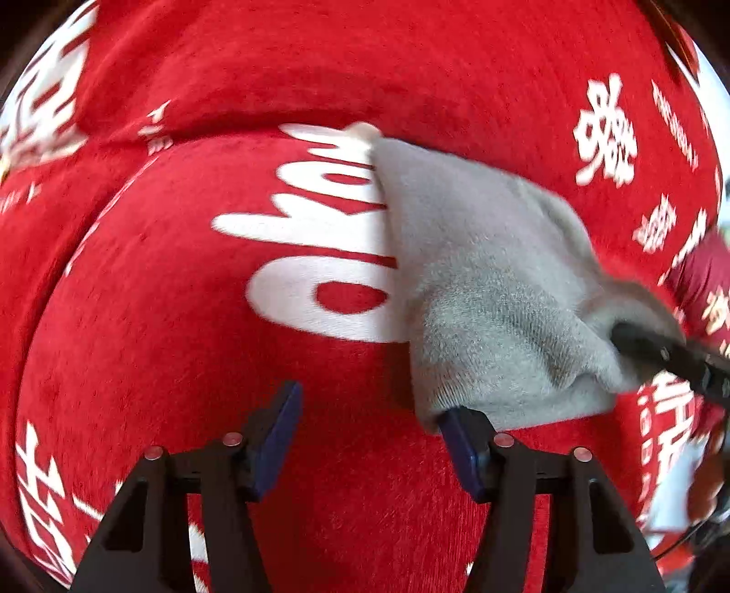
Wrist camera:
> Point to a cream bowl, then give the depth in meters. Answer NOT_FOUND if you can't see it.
NOT_FOUND
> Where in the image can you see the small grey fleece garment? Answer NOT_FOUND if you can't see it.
column 493, row 283
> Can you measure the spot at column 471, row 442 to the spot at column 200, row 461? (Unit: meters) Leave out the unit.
0.083
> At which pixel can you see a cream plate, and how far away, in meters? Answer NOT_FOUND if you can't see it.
NOT_FOUND
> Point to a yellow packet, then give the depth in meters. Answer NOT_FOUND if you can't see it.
NOT_FOUND
